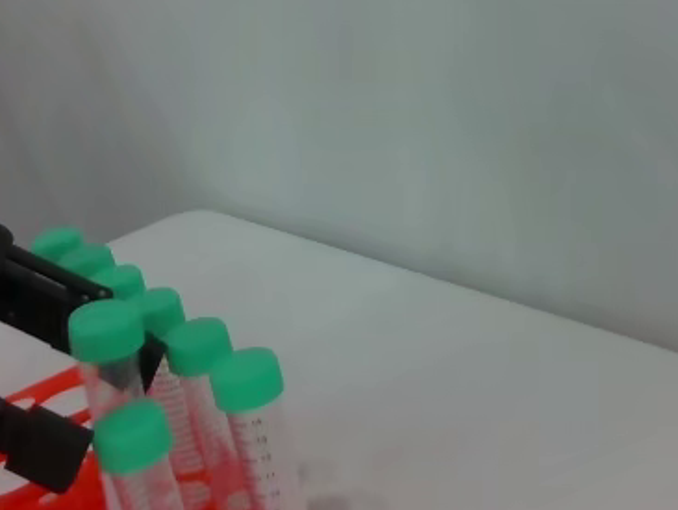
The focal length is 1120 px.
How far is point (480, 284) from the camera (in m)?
0.624
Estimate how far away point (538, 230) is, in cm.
57.4
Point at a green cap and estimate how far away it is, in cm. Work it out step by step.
Location: (249, 381)
Endpoints: (214, 389), (280, 370)
Size in pixels = √((280 - 214)² + (389 - 370)²) = 69 px
Physical size ≈ 2.0 cm
Distance from the camera = focal length × physical size / size in pixels = 1120 × 2.0 / 69 = 32.5 cm
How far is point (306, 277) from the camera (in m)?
0.681
